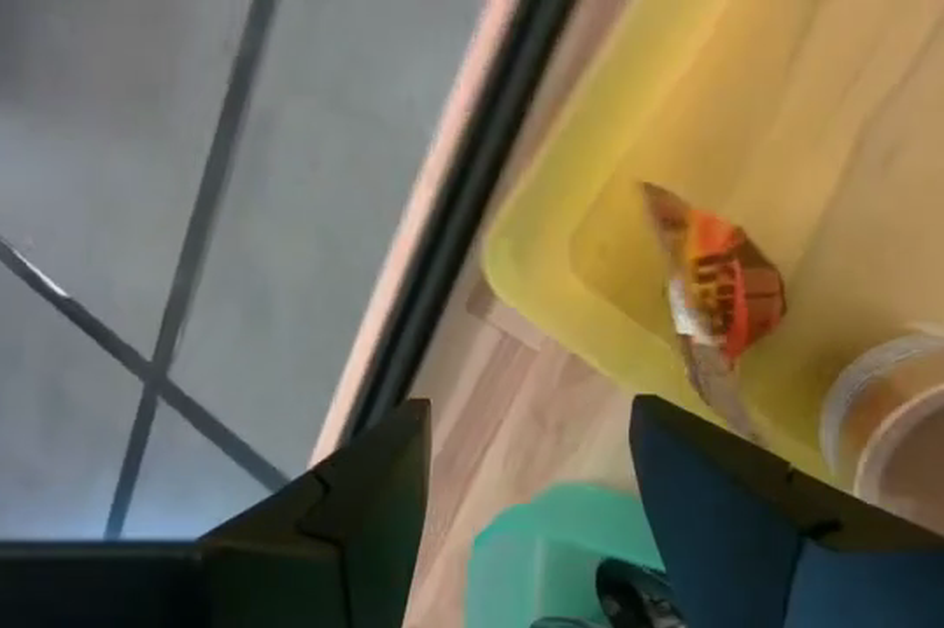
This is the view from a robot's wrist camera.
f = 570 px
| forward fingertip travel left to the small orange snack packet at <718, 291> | 0.055m |
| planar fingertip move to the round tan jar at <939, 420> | Right: 0.084m; down: 0.003m |
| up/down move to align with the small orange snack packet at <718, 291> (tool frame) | Up: 0.009m |
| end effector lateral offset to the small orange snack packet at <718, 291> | Right: 0.056m |
